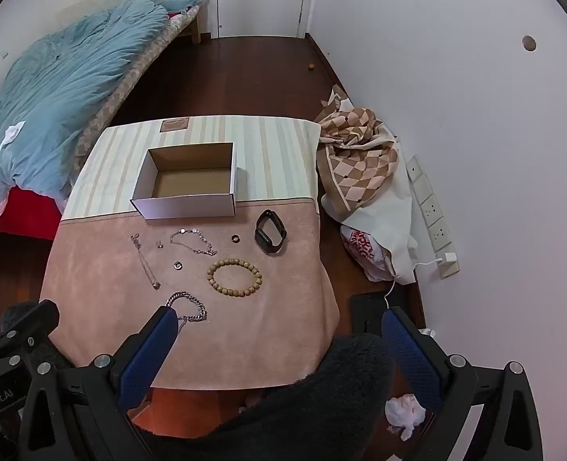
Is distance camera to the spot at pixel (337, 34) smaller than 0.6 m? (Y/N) N
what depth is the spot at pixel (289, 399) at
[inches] 11.2 in
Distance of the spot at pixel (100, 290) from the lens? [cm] 34.1 cm
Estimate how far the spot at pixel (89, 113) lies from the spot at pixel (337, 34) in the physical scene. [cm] 158.5 cm
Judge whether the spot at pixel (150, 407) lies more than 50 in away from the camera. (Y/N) N
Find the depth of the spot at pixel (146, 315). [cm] 33.8 cm
